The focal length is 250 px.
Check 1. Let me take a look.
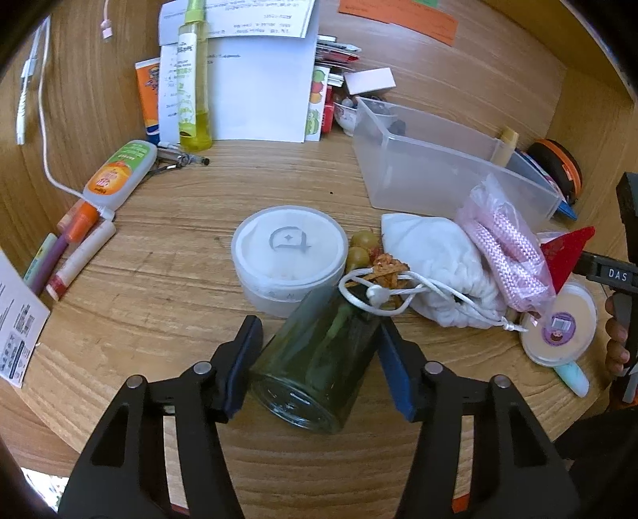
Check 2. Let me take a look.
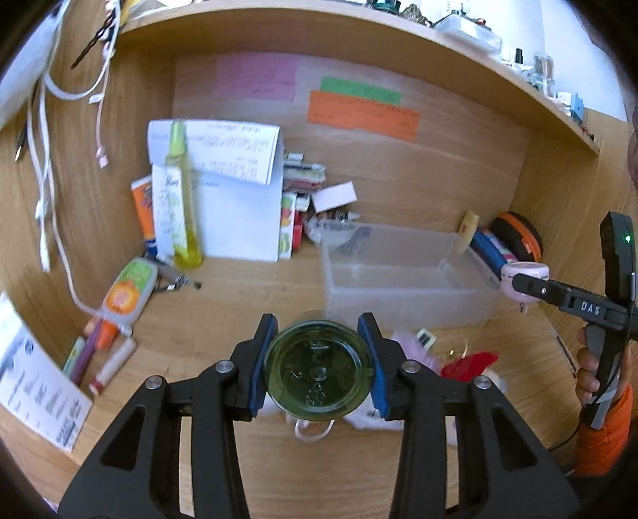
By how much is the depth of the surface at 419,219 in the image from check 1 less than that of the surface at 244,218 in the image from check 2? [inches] 7.8
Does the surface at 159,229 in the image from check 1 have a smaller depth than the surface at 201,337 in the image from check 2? yes
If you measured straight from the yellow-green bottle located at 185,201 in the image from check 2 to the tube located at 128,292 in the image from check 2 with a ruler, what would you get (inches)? 5.8
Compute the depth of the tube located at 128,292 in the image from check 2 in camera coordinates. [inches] 9.7
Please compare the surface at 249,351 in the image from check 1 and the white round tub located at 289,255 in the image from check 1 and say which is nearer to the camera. surface at 249,351 in the image from check 1
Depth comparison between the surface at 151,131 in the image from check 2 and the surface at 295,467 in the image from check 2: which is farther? surface at 151,131 in the image from check 2
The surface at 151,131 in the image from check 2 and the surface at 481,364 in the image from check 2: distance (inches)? 19.6
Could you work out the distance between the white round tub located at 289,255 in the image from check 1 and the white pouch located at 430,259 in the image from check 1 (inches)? 3.1
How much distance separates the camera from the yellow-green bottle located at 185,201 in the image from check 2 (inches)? 11.6
